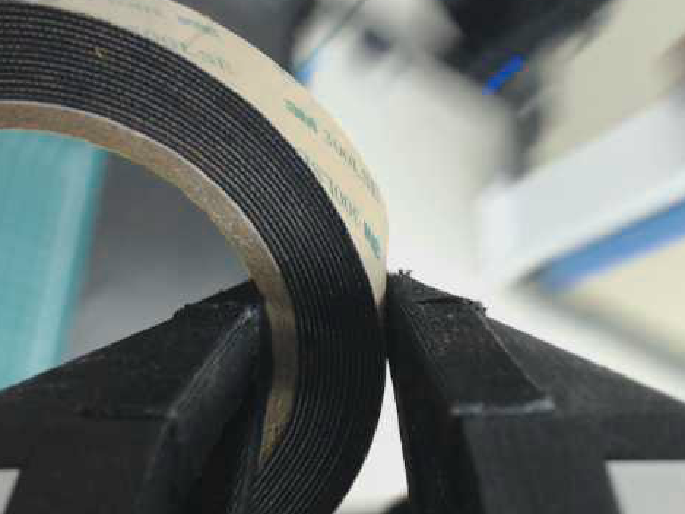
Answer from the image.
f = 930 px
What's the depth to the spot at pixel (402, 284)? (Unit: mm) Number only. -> 150
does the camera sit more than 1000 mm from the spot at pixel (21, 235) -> no
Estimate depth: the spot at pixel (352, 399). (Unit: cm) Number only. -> 14.6
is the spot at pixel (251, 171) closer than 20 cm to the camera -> yes
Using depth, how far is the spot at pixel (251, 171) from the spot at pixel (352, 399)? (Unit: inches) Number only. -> 1.6
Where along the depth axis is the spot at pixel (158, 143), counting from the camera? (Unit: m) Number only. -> 0.127
